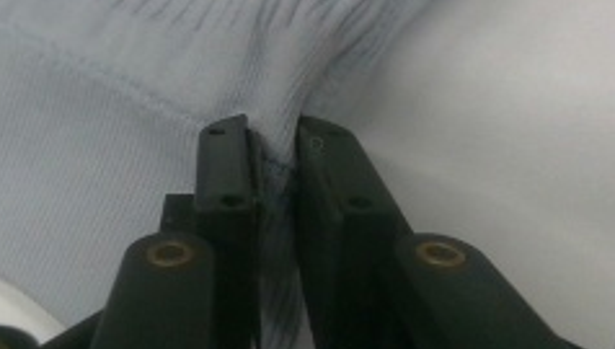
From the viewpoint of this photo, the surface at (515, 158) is 14.2 centimeters away.
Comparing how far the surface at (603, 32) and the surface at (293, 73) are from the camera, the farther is the surface at (603, 32).
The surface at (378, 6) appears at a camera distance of 11.2 centimeters.
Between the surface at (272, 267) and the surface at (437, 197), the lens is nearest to the surface at (272, 267).
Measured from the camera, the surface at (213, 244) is 7.5 centimeters away.
